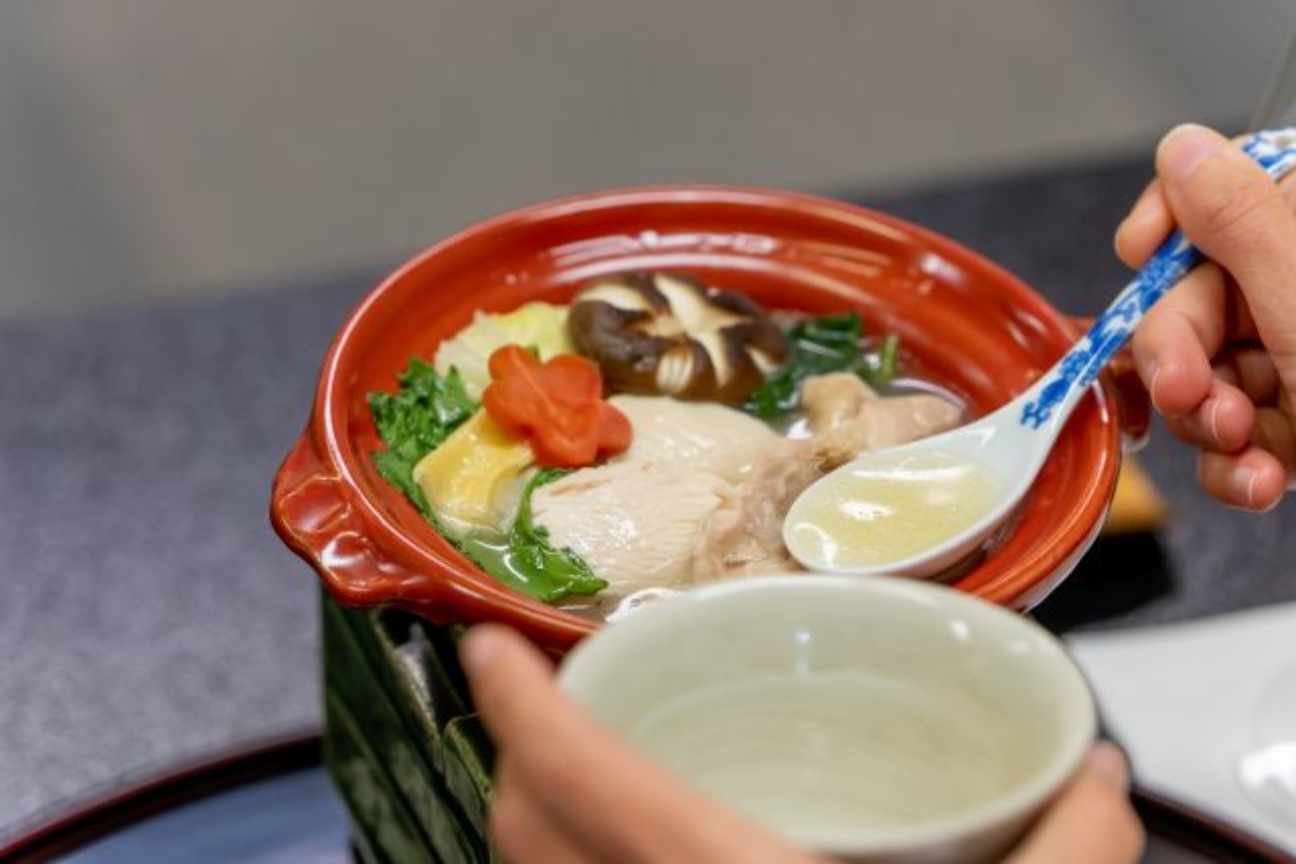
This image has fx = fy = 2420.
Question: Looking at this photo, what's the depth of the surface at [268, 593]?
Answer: 69.4 cm

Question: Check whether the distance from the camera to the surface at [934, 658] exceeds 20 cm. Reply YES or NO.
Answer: YES

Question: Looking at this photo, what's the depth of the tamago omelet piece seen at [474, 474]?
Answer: 52.6 cm

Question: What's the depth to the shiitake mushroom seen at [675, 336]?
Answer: 55.7 cm

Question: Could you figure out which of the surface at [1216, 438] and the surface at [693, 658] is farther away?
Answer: the surface at [1216, 438]

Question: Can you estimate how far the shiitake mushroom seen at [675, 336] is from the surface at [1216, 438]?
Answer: 12.5 cm

